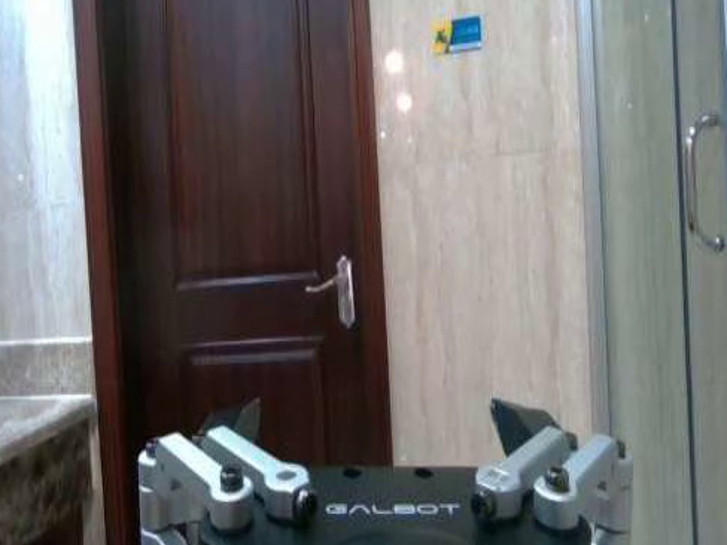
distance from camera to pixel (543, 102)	1.2 metres
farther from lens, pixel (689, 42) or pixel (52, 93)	pixel (52, 93)
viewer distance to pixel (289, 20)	1.4 metres
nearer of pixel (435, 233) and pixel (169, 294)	pixel (435, 233)
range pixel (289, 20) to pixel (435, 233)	0.6 metres
